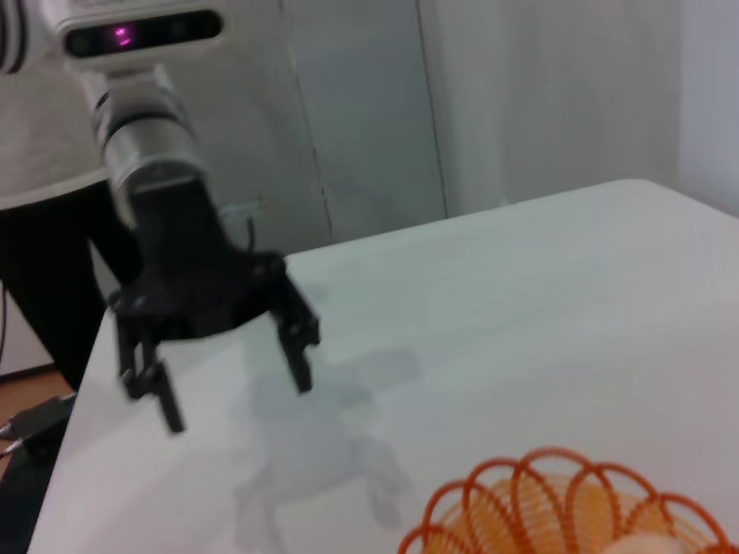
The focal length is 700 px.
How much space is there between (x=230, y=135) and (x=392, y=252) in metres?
1.107

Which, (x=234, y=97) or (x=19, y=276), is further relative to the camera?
(x=234, y=97)

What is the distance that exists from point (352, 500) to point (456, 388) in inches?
4.73

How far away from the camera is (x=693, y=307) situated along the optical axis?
537 millimetres

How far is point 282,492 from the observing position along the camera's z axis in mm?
414

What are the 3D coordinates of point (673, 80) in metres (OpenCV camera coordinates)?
(0.326, -0.219, 0.776)

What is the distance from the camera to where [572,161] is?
1071 mm

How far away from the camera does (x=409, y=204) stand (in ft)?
6.107

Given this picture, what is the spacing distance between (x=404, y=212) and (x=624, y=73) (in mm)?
1028

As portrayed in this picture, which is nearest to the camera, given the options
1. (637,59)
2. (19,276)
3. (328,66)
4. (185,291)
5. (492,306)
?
(185,291)

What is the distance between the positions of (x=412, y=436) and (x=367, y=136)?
4.587 feet

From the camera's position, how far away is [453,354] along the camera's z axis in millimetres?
524

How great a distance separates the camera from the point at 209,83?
1.650 metres

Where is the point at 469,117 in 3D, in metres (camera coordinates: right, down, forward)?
(0.196, -0.345, 1.491)

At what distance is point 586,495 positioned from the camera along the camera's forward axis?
1.033 feet

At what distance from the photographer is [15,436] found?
1561 millimetres

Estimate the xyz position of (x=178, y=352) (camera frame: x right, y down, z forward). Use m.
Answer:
(-0.165, 0.061, 0.584)

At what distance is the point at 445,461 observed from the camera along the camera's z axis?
0.420 meters

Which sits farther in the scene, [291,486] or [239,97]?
[239,97]

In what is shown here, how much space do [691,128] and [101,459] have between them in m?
0.657

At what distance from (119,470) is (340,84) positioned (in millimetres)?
1388

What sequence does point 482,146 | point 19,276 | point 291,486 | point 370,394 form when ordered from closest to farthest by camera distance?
point 291,486, point 370,394, point 19,276, point 482,146

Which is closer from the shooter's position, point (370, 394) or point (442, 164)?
point (370, 394)
